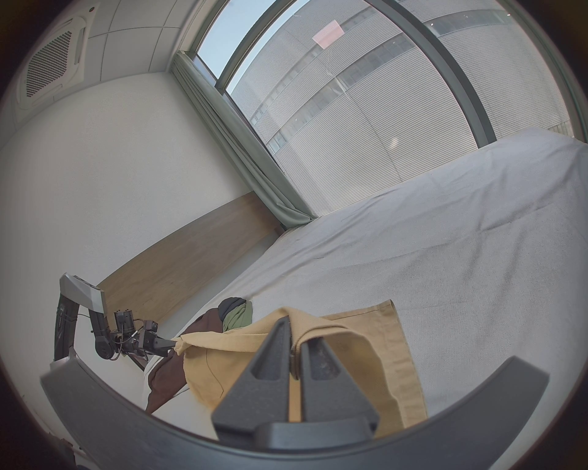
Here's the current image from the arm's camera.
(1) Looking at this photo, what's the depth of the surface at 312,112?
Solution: 96 centimeters.
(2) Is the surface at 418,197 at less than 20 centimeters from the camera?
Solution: No.
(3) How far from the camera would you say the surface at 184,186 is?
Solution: 102 centimeters.
